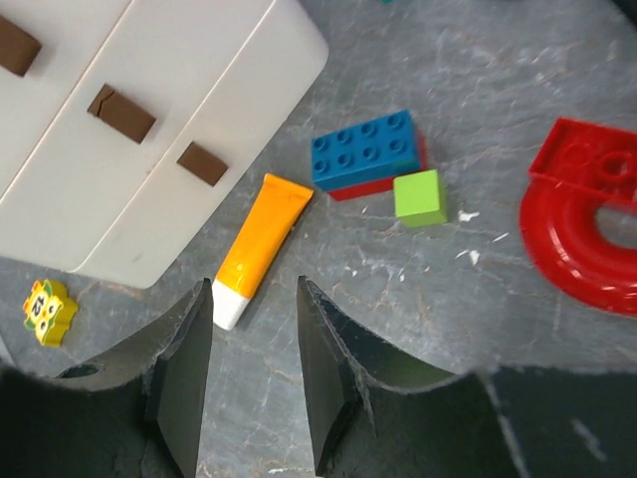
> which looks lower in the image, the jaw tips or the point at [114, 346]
The point at [114, 346].
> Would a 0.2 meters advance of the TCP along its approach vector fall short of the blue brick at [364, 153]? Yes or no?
No.
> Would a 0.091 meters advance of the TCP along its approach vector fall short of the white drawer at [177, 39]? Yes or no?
Yes.
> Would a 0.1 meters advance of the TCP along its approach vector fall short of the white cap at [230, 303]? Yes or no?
No.
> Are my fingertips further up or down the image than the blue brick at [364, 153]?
Down.
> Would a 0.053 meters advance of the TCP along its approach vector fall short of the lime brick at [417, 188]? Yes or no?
Yes.
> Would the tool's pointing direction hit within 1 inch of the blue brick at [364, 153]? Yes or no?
No.
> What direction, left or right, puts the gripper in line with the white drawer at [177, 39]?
Left.
